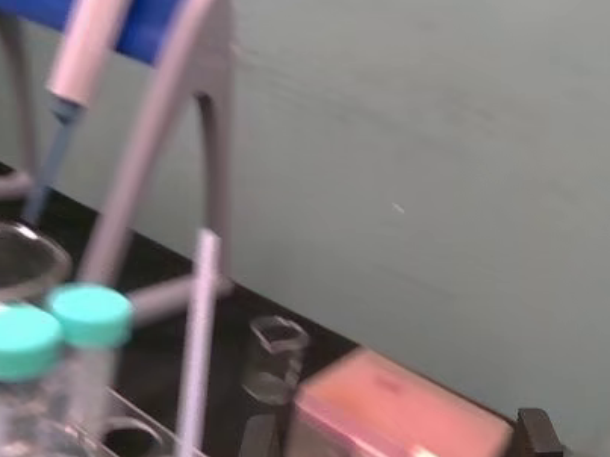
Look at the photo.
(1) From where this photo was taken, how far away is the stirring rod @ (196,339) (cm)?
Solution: roughly 24.1 cm
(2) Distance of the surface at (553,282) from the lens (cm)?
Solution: roughly 69.4 cm
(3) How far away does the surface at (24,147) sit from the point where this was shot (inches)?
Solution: roughly 27.4 in
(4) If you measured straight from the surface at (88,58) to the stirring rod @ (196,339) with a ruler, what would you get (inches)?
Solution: roughly 11.7 in
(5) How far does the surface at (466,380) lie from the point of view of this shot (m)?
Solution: roughly 0.778 m
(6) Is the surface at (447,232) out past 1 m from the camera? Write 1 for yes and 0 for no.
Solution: 0
